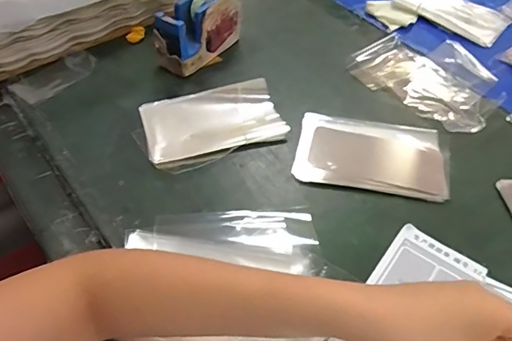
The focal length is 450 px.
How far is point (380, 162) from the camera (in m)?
0.529
